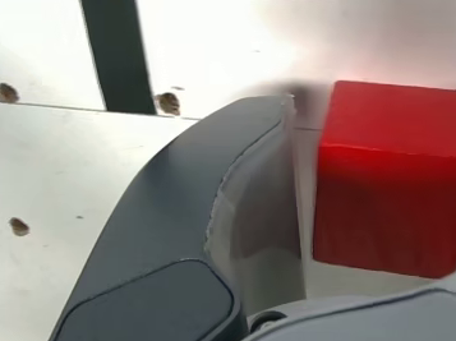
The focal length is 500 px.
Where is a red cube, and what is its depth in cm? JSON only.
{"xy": [397, 159], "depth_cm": 11.8}
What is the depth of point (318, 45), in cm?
15.1
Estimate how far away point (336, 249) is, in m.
0.14
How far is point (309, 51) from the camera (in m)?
0.15
